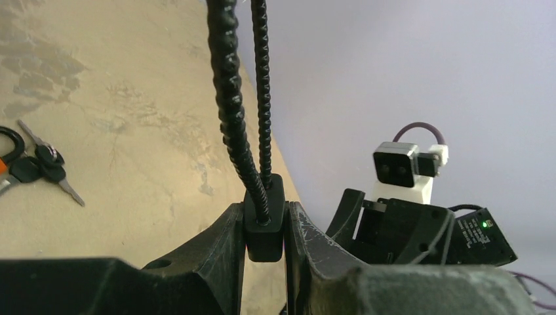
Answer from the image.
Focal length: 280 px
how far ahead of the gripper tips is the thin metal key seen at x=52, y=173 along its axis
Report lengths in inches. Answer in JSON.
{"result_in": 3.2}

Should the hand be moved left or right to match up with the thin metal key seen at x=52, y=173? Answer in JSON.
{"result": "left"}

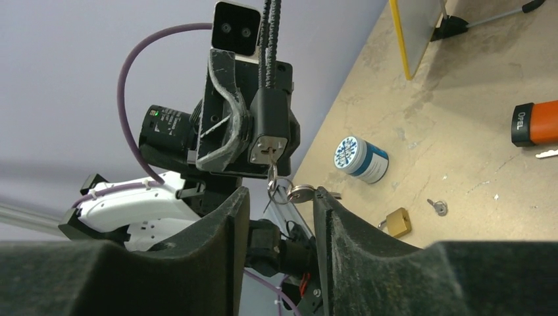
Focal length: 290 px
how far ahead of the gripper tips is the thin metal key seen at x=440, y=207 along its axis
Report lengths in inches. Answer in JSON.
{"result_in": 4.1}

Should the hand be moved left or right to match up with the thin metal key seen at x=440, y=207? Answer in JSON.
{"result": "right"}

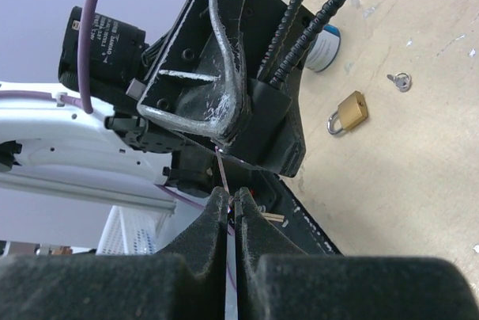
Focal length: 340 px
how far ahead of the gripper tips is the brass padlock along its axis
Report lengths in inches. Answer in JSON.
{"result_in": 8.0}

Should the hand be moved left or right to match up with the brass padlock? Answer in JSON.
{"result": "right"}

